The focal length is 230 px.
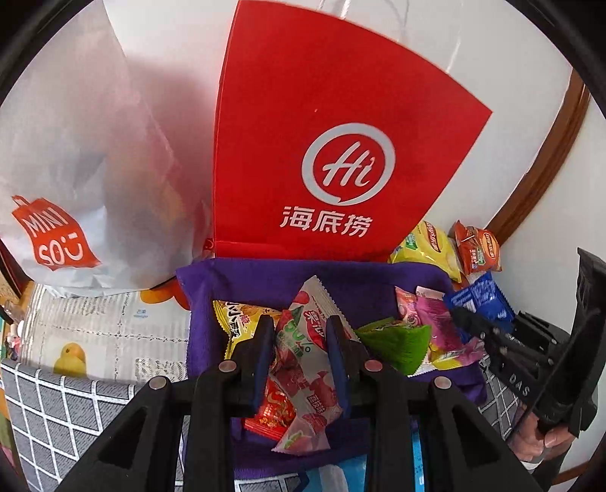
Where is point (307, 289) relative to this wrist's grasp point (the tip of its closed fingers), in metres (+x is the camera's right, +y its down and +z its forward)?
(0.006, -0.019, 0.012)

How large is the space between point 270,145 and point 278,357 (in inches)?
5.69

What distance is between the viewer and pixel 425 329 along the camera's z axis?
0.665 feet

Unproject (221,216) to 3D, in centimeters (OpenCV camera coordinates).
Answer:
(-7.2, -4.3, 20.6)

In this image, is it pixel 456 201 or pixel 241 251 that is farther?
pixel 456 201

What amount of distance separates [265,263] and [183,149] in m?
0.167

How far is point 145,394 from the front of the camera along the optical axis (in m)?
0.055

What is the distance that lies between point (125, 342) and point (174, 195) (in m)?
0.157

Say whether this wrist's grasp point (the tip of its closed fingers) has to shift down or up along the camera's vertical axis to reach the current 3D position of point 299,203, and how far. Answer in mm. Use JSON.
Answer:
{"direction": "up", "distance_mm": 89}

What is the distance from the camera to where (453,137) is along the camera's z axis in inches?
6.11

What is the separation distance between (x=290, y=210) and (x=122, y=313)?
21.2 centimetres

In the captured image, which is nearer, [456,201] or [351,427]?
[351,427]

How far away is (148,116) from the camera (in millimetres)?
137

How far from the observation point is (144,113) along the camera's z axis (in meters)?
0.129

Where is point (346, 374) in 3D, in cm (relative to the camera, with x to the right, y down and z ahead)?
(1.6, 3.9, 7.3)

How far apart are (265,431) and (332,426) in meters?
0.066

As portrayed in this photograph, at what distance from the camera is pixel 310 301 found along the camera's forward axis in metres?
0.134

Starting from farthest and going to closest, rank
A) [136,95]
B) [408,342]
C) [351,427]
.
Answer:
[408,342] > [351,427] > [136,95]

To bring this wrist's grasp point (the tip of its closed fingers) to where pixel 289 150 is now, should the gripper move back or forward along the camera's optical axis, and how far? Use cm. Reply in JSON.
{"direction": "forward", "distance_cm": 3.3}

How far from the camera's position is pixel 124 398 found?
139 millimetres

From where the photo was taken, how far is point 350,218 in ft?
0.760

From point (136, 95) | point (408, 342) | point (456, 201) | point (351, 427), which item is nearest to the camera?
point (136, 95)

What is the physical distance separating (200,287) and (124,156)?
139mm

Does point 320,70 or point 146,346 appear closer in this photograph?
point 320,70

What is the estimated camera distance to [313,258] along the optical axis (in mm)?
271

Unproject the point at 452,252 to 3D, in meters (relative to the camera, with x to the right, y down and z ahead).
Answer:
(0.291, -0.020, 0.374)

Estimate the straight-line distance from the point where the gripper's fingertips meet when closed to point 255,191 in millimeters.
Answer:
119
